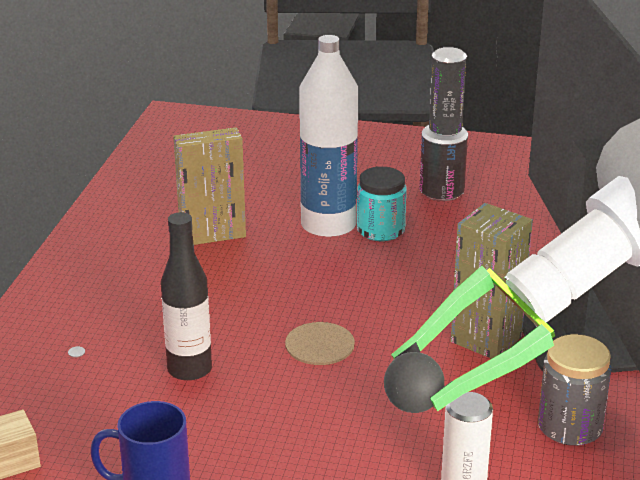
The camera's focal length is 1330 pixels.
depth reading for the can at (447, 91) = 207 centimetres
the bottle at (328, 143) width across = 9 centimetres
est. length of the can at (447, 91) = 14 centimetres
the can at (447, 91) grasp width = 5 centimetres
sensor-to-coaster at (320, 343) distance = 182 centimetres
